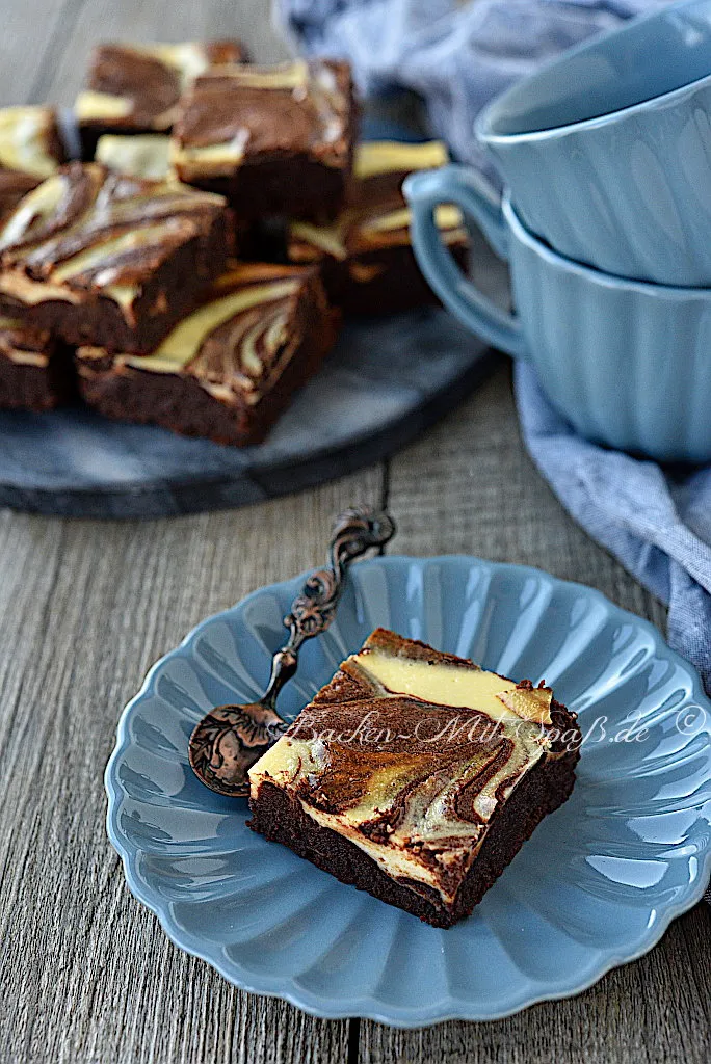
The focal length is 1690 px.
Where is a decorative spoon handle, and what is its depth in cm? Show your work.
Pixel: (325, 588)
Edge pixels: (262, 701), (372, 510)
Span in pixels = sqrt((372 - 262)^2 + (701 - 510)^2) = 220 px
True span: about 5.5 cm
Distance from the camera = focal length * true span / span in pixels = 1690 * 5.5 / 220 = 42.2 cm
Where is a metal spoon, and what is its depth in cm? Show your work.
Pixel: (305, 621)
Edge pixels: (207, 786), (374, 511)
Span in pixels = sqrt((374 - 207)^2 + (786 - 511)^2) = 322 px
True span: about 7.5 cm
Distance from the camera = focal length * true span / span in pixels = 1690 * 7.5 / 322 = 39.4 cm
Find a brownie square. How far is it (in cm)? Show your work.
Pixel: (415, 776)
Edge pixels: (249, 804), (578, 747)
Span in pixels = sqrt((578 - 249)^2 + (804 - 747)^2) = 334 px
True span: about 7.2 cm
Distance from the camera = focal length * true span / span in pixels = 1690 * 7.2 / 334 = 36.4 cm
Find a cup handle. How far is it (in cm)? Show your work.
Pixel: (443, 261)
Edge pixels: (435, 171), (502, 350)
Span in pixels = sqrt((502 - 435)^2 + (350 - 171)^2) = 191 px
True span: about 5.5 cm
Distance from the camera = focal length * true span / span in pixels = 1690 * 5.5 / 191 = 48.7 cm
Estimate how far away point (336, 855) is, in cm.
36.2
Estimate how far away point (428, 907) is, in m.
0.353
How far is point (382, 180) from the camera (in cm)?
55.3
